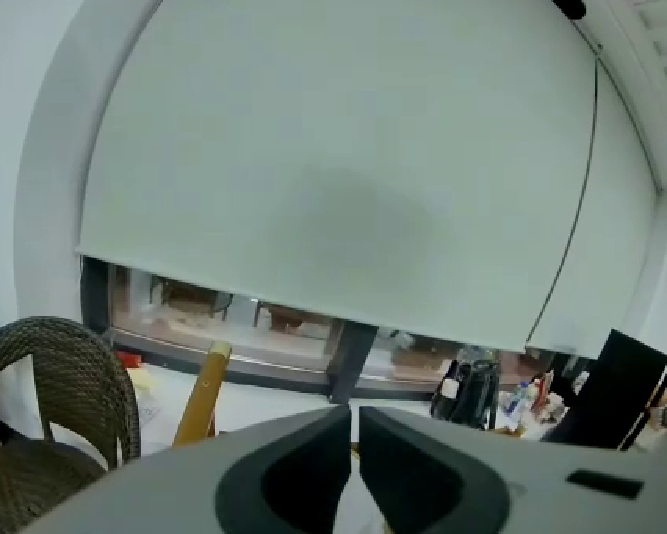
Input: How far off is the surface at (307, 238) from whoever took this picture? Round it.
Output: 0.62 m.
Input: Depth to the surface at (205, 392), please. Round it.
Output: 0.22 m.
Input: Estimate the true distance between the surface at (478, 108) and the surface at (205, 392). Round it.
Output: 0.96 m.
Input: Between the surface at (508, 422) and the surface at (498, 262), which is nearer the lens?
Output: The surface at (498, 262).
Input: Seen from the camera, which is farther off, the surface at (421, 124) or the surface at (461, 284)?
Output: The surface at (461, 284).
Input: Depth estimate for the surface at (478, 108), please. Round it.
Output: 0.62 m.
Input: Determine the distance from the surface at (461, 284) to the surface at (498, 262). Round it.
Output: 0.19 m.
Input: How long would a straight line from the surface at (508, 422) to the surface at (421, 124) be? Round it.
Output: 1.41 m.
